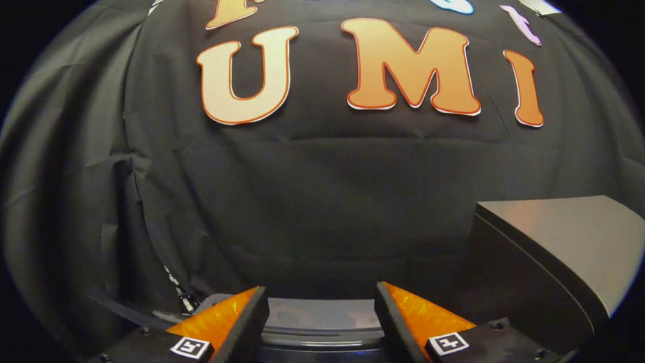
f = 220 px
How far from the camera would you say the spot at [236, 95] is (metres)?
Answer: 0.562 metres
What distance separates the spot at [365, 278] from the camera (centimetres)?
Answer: 63.4 centimetres
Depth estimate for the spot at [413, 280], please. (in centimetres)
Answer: 61.7 centimetres
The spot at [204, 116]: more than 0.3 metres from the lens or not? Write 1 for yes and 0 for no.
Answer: 1
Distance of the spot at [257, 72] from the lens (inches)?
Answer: 21.3 inches
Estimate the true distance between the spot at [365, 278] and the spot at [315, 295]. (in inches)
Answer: 7.5 inches
